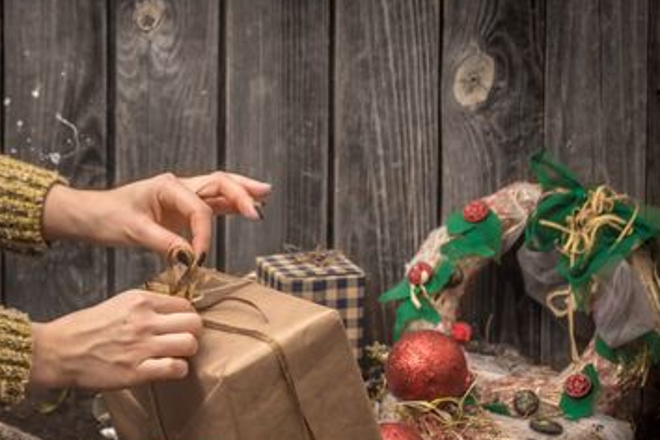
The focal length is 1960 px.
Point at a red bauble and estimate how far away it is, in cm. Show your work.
Pixel: (427, 368)
Edges: (386, 366), (468, 370)
Span in pixels = √((468 - 386)² + (370 - 366)²) = 82 px
Actual span ≈ 6.9 cm
Depth = focal length · actual span / span in pixels = 1960 · 6.9 / 82 = 164.9 cm
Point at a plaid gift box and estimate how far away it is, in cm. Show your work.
Pixel: (321, 284)
Edges: (258, 258), (364, 310)
Span in pixels = √((364 - 258)² + (310 - 258)²) = 118 px
Actual span ≈ 10.7 cm
Depth = focal length · actual span / span in pixels = 1960 · 10.7 / 118 = 177.7 cm
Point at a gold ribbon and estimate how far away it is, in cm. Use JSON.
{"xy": [226, 295], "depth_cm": 146.8}
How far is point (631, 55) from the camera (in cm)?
180.6
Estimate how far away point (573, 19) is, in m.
1.821
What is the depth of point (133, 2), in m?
1.909
